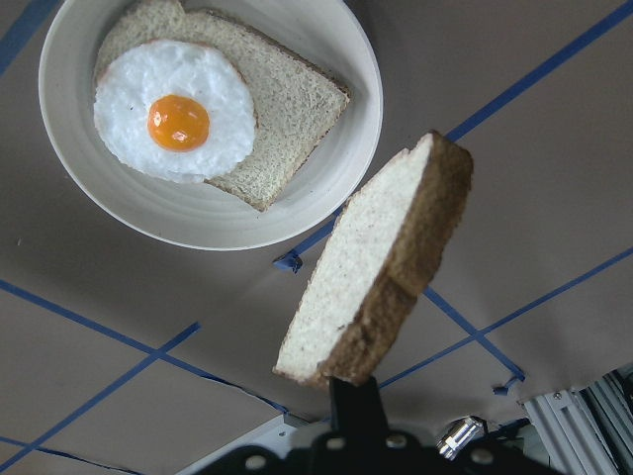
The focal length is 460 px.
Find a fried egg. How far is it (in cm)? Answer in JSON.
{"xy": [174, 113], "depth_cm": 26.2}
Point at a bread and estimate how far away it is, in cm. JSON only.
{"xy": [379, 261], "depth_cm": 13.3}
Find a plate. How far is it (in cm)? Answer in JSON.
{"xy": [199, 217], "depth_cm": 33.5}
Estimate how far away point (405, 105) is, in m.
0.313
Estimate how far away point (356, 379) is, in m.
0.141
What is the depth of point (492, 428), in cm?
66.9
